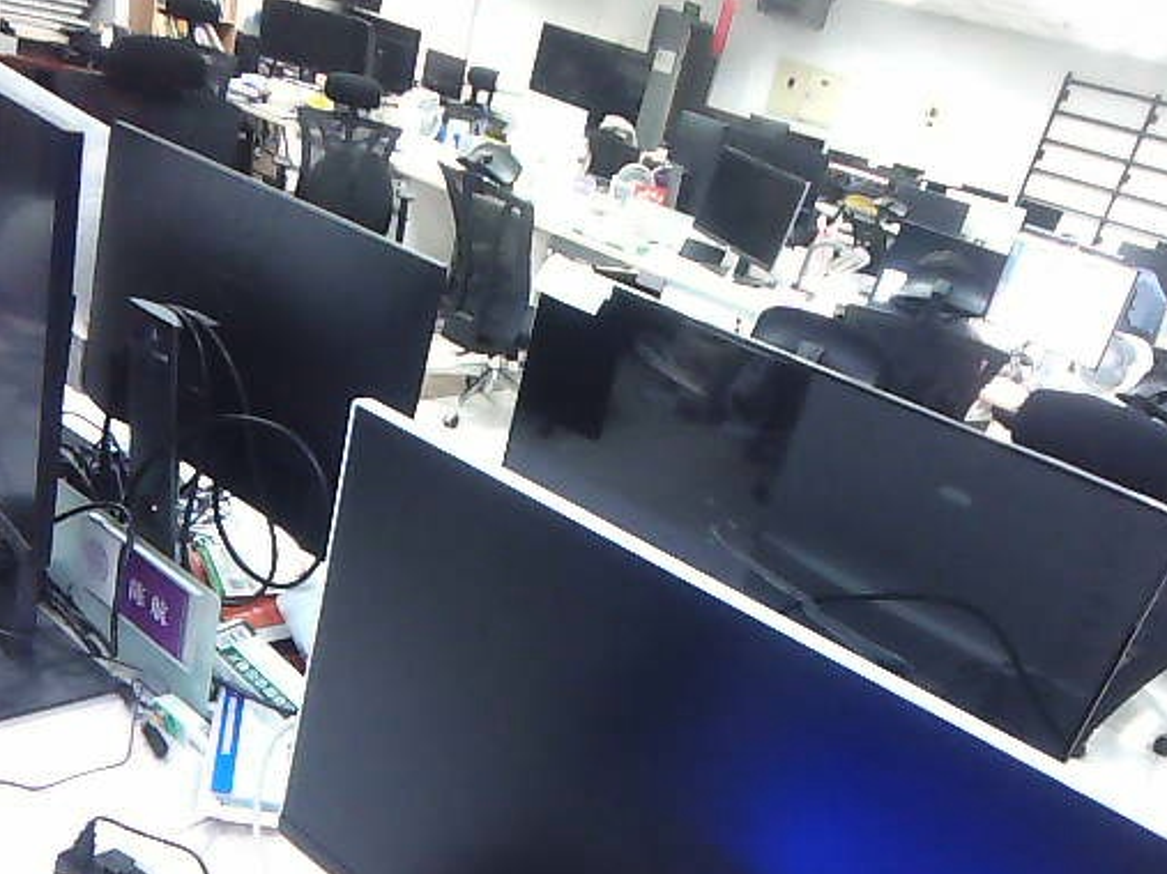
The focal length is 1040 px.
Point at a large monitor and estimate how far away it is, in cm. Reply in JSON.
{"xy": [940, 548], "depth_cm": 74.3}
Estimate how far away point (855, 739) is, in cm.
45.4
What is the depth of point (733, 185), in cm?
333.2
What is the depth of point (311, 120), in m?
3.474
